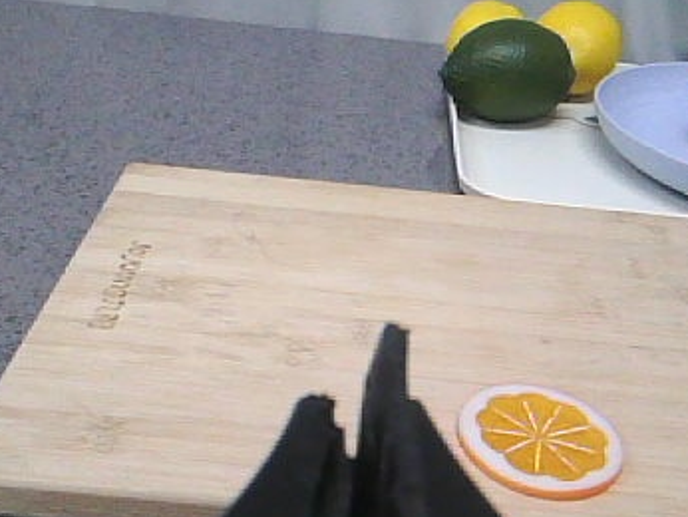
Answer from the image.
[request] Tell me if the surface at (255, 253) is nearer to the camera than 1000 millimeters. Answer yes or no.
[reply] Yes
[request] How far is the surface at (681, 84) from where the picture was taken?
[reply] 69.3 centimeters
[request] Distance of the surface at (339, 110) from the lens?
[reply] 66.1 centimeters
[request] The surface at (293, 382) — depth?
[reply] 36.8 centimeters
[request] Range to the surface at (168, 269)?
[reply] 42.9 centimeters
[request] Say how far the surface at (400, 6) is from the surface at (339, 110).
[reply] 18.4 centimeters
